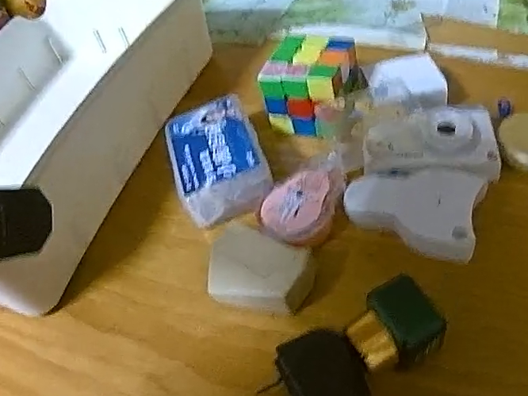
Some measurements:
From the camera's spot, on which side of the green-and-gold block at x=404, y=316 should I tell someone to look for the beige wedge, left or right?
left
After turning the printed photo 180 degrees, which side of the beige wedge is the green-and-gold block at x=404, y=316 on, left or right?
left
